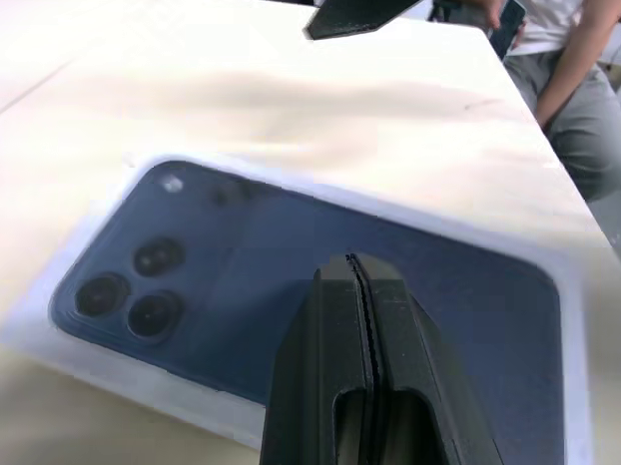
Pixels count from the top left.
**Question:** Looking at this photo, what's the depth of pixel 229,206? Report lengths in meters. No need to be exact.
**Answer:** 0.14 m.

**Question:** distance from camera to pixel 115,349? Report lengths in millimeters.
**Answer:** 107 mm.

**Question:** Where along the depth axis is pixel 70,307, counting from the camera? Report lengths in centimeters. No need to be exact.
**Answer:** 12 cm.

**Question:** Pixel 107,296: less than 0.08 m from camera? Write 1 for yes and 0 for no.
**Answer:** 0

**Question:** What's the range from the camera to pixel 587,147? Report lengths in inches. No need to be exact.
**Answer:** 34 in.

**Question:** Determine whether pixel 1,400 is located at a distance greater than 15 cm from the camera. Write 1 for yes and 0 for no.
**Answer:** 0

